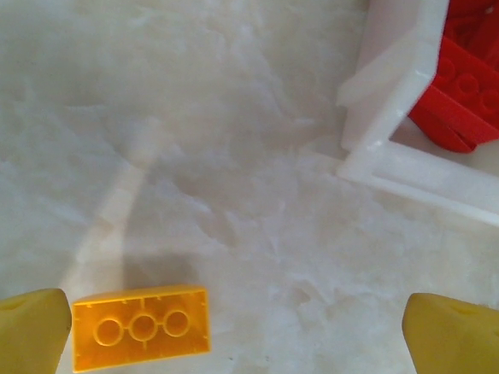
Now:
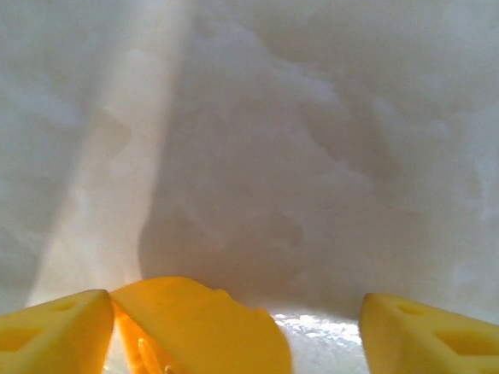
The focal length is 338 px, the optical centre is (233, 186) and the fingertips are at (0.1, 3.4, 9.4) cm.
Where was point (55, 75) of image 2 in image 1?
[76, 199]
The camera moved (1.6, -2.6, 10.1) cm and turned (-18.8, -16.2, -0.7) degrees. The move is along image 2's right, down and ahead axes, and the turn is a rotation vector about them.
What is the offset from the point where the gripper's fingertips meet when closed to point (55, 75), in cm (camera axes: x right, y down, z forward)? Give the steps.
In image 1: (76, 199)
Lens distortion: small
Corrected for the turn = (76, 199) rotated by (18.8, 16.2, 0.7) degrees = (178, 87)
Shift in x = 178 − 55 = 123 px
Pixels from centre = 178 − 233 = -55 px
Depth = (focal length × move right − pixels from centre × move ahead) ÷ shift = (338 × 1.6 − (-55) × 10.1) ÷ 123 = (540.8 − (-555.5)) ÷ 123 = 1096.3 ÷ 123 = 8.9 cm
Right of the camera = (x − centre x) × depth ÷ focal length = (55 − 233) × 8.9 ÷ 338 = -4.7 cm
Down from the camera = (y − centre y) × depth ÷ focal length = (75 − 186) × 8.9 ÷ 338 = -2.9 cm
From the fingertips = (right, down, depth) − fingertips = (-4.7, -2.9, 8.9) − (0.1, 3.4, 9.4) = (-4.8, -6.3, -0.5) cm
Would the fingertips close on that exact spot? no
